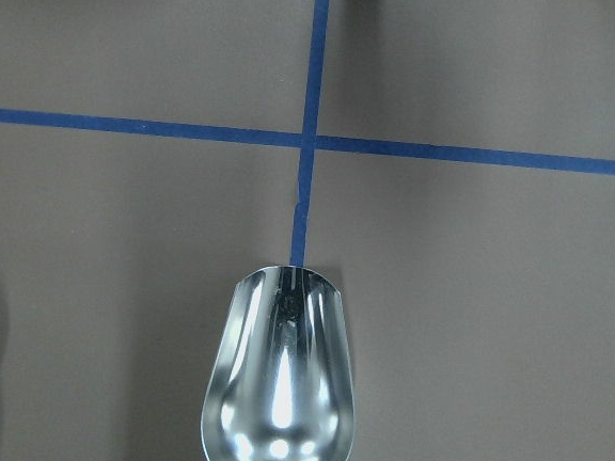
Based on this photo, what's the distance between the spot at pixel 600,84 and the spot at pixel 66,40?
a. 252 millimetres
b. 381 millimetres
b. 381 millimetres
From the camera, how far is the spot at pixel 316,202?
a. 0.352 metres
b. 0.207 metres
a. 0.352 metres
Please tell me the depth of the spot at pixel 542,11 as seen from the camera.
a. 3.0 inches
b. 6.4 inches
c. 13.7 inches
c. 13.7 inches
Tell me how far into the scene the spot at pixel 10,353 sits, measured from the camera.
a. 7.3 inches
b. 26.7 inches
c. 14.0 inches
c. 14.0 inches
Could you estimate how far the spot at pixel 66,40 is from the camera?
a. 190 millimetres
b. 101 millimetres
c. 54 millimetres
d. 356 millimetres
d. 356 millimetres
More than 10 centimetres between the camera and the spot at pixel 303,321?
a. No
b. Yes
b. Yes
